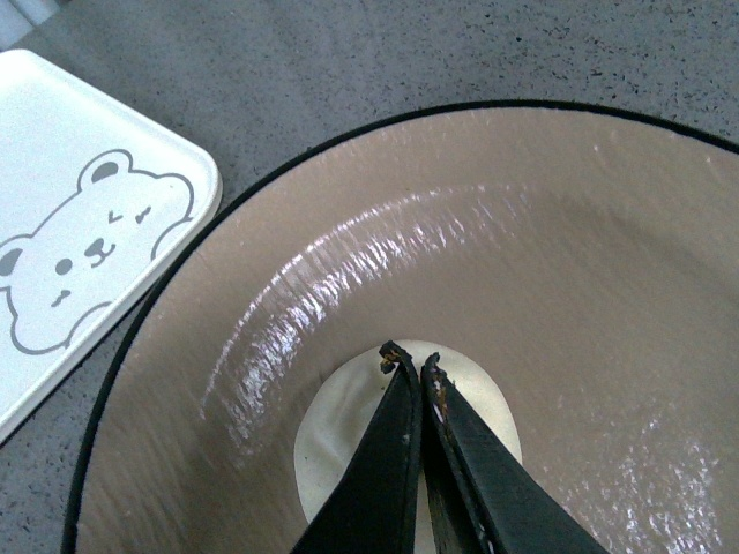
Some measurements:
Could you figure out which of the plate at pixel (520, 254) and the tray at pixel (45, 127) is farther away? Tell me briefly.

I think the tray.

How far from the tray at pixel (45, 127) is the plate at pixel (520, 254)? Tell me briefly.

About 32.9 cm, straight-line.

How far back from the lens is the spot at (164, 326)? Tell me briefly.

Depth: 15.0 cm.

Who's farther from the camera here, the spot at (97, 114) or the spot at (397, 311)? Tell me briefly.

The spot at (97, 114) is the farther one.

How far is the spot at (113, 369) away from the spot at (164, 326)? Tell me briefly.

About 2.0 cm, straight-line.

